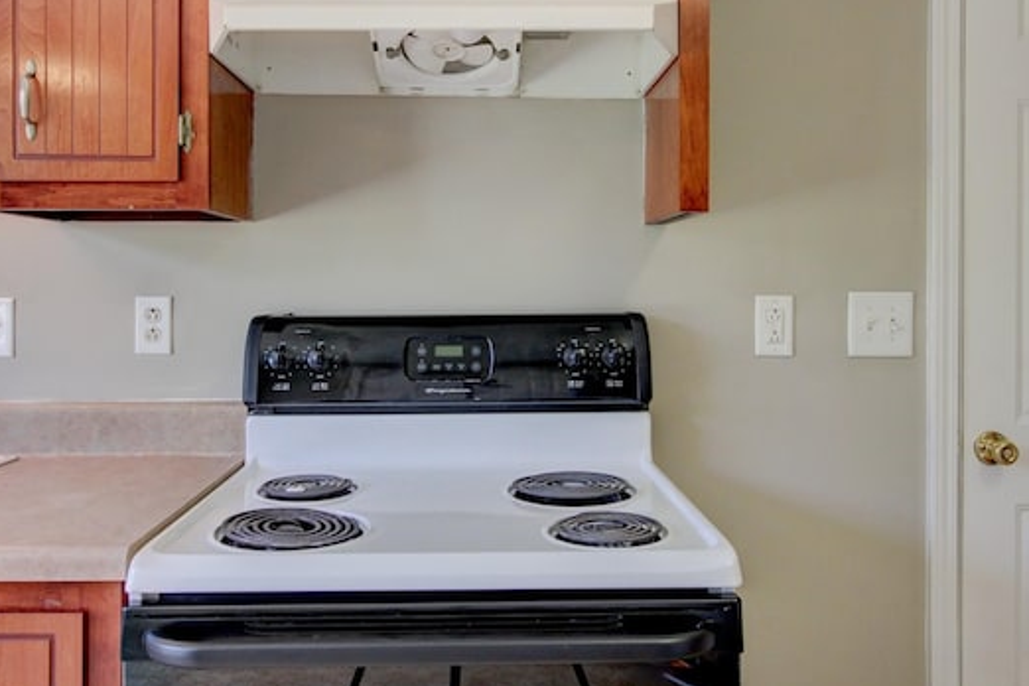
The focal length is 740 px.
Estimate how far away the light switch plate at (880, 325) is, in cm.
150.9
